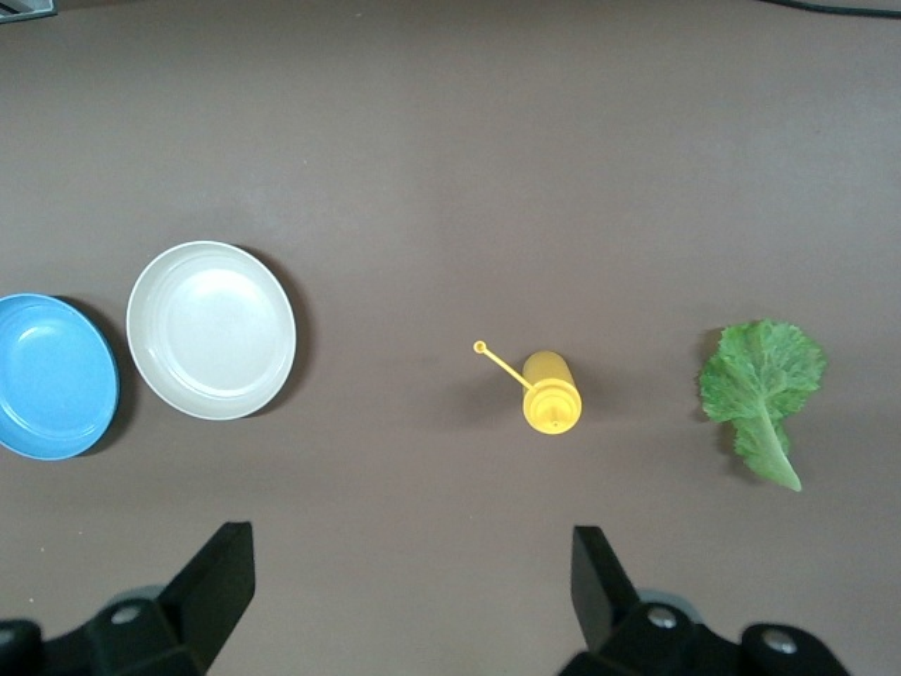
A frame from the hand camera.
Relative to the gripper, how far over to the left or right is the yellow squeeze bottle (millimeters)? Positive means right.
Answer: +92
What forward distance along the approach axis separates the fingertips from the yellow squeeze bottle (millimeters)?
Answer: 272
